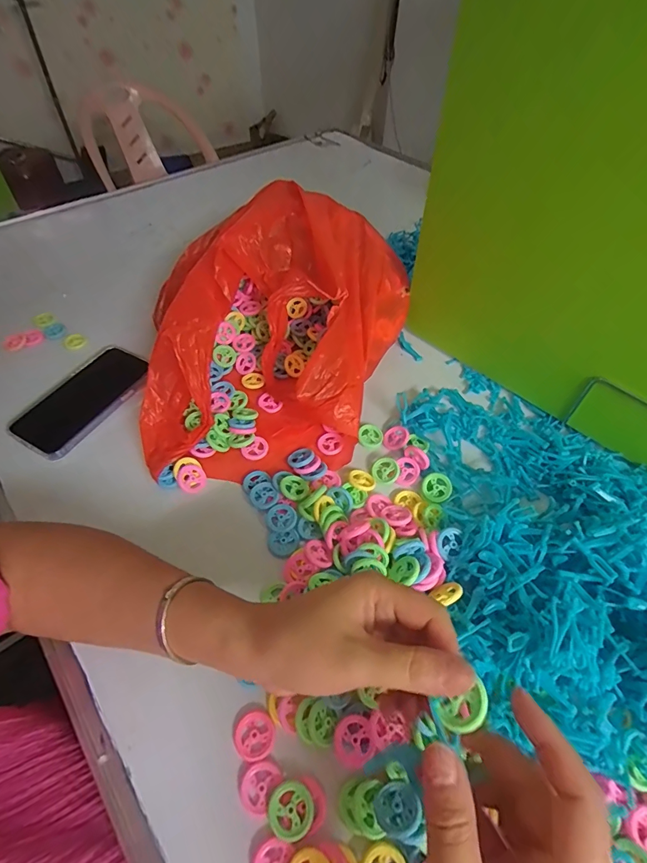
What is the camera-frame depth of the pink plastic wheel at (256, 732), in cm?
30.4
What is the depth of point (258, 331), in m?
0.434
